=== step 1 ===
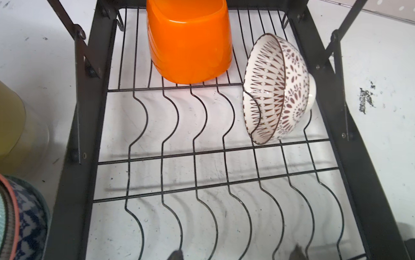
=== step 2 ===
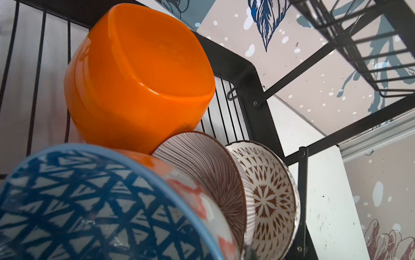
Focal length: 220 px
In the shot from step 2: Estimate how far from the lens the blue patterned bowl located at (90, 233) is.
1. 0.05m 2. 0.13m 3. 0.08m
2. 0.13m

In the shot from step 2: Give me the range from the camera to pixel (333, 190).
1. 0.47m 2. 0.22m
1. 0.47m

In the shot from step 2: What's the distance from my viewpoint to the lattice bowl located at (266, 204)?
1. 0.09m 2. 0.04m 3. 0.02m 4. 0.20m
4. 0.20m

